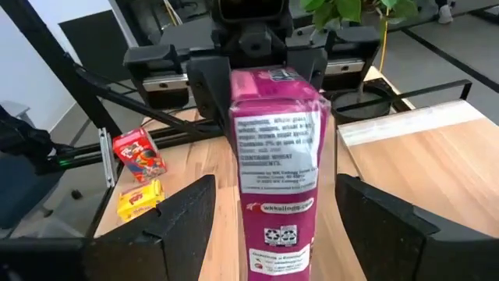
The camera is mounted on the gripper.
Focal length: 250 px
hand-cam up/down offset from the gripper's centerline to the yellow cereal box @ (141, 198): Down by 18.0 centimeters.
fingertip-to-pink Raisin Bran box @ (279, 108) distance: 3.9 centimeters.
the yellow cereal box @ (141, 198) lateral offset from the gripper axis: Left by 19.8 centimeters.
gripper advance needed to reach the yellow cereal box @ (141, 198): 26.1 centimeters.
